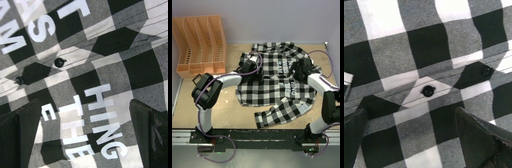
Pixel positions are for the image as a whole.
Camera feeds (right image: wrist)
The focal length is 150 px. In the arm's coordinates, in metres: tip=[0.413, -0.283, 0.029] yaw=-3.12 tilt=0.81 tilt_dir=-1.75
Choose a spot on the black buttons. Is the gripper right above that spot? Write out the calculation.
Black buttons: at (428, 90)
Spot straight below the gripper: (409, 108)
Error right in the image ≈ 0.020 m
Error up in the image ≈ 0.020 m
Image right, in the arm's axes = (cos(yaw), sin(yaw)) = (cos(-3.12), sin(-3.12)) = (-1.000, -0.022)
Image up, in the arm's axes = (-sin(yaw), cos(yaw)) = (0.022, -1.000)
Move = error right · image right + error up · image up = 0.020 · (-1.000, -0.022) + 0.020 · (0.022, -1.000) = (-0.020, -0.020) m
New position = tip + move = (0.413, -0.283) + (-0.020, -0.020) = (0.393, -0.303) m
Length of the move = √((-0.020)² + (-0.020)²) = 0.028 m
Lined up (within 0.02 m)? 0.028 ≥ 0.02, so no
